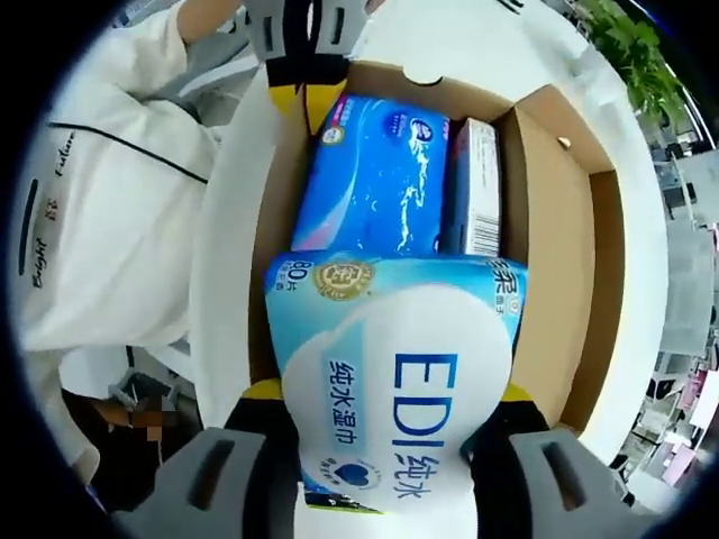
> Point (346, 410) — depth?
0.064 metres
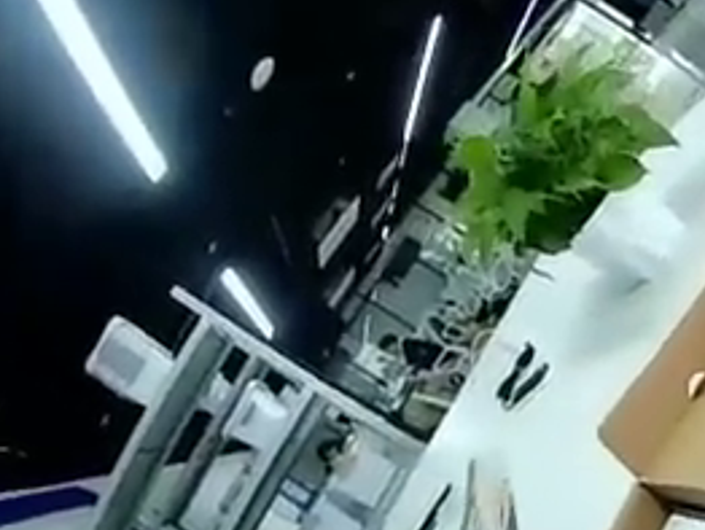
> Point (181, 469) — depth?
3.273 metres
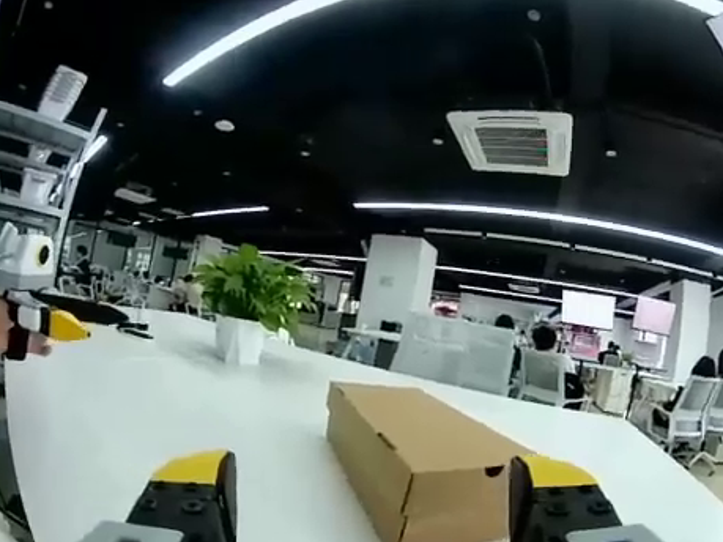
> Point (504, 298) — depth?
4.990 metres
